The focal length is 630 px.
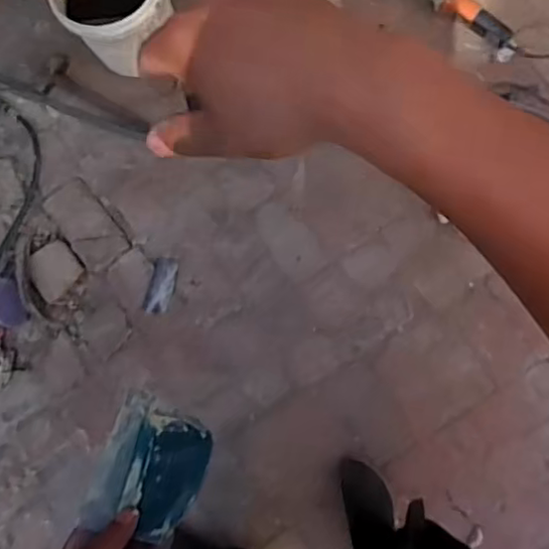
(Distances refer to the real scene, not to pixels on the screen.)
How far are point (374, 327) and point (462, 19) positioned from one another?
837 mm

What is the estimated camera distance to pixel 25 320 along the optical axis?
1.67m

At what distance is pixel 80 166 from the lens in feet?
5.65

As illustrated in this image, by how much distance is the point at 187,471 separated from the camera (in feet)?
1.95

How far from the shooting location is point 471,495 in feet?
4.72

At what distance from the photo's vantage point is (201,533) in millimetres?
1479

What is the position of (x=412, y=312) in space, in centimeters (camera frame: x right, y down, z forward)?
(34.1, 9.3, 152.2)

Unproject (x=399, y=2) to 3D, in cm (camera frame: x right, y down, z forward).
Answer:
(34.1, -73.7, 166.2)

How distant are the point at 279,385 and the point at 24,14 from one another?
120.1 centimetres

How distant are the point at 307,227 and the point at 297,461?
0.56m

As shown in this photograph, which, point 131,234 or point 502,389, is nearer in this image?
point 502,389

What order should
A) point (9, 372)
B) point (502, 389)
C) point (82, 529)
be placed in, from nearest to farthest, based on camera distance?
point (82, 529) → point (502, 389) → point (9, 372)

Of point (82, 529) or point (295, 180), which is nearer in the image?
point (82, 529)

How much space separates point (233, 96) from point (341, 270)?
127.3 centimetres

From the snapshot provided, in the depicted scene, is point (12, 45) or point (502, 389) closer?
point (502, 389)

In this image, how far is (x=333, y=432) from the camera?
1503 millimetres

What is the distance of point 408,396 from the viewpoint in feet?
4.91

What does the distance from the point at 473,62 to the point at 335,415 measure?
3.239ft

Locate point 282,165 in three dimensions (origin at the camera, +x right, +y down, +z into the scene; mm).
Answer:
(26, -275, 1594)

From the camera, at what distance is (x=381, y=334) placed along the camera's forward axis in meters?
1.53

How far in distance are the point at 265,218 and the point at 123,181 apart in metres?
0.39

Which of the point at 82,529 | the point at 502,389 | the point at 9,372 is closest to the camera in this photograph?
the point at 82,529

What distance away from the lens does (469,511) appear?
1.43m
